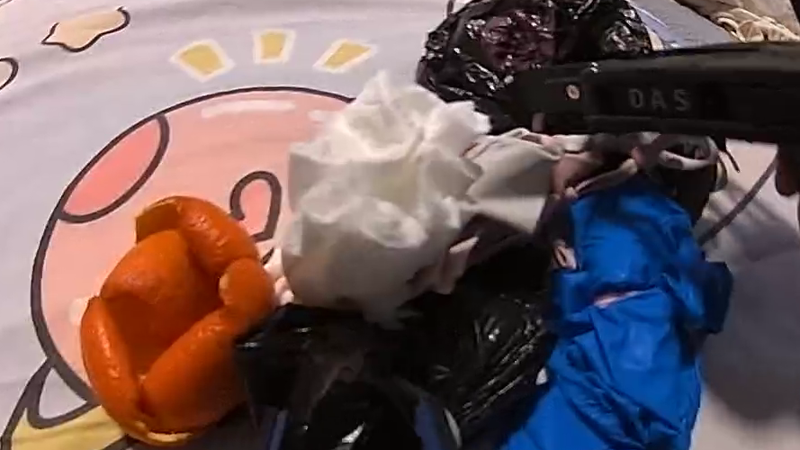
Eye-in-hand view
If this image were projected onto a see-through screen, is the blue glove on the right or left for viewers behind the screen? left
Scanning the photo from right to left, which object comes up first: the crumpled white tissue or the blue glove? the blue glove
